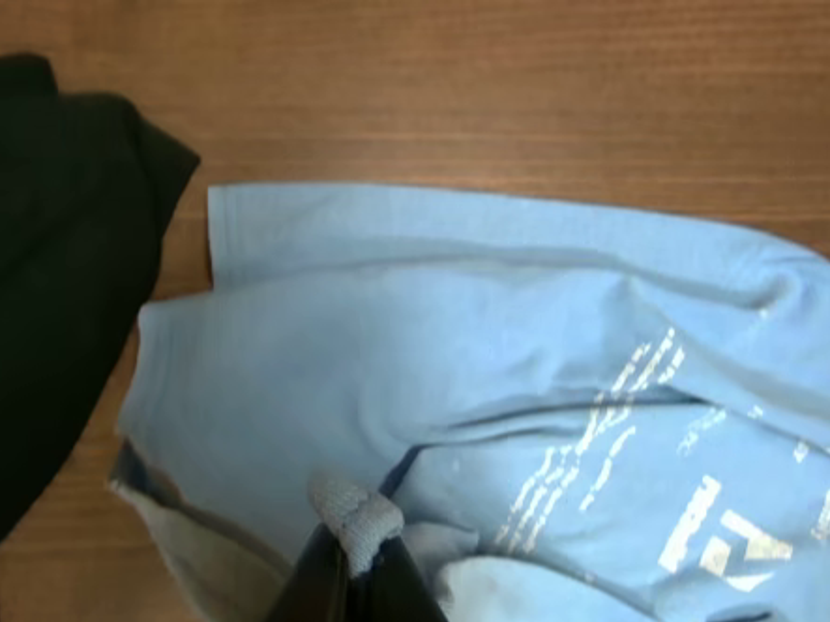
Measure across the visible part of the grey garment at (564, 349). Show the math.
Actual size ≈ 19.7 cm
Endpoints: (534, 563), (585, 207)
Size in the image = sqrt((585 - 534)^2 + (563 - 207)^2) = 360 px
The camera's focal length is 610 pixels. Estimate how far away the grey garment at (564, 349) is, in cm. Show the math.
Depth = focal length * actual size / size in the image = 610 * 19.7 / 360 = 33.4 cm
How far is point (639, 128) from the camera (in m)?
0.335
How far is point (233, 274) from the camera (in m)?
0.315
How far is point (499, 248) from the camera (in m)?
0.329
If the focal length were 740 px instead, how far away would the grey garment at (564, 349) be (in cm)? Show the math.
Depth = focal length * actual size / size in the image = 740 * 19.7 / 360 = 40.5 cm
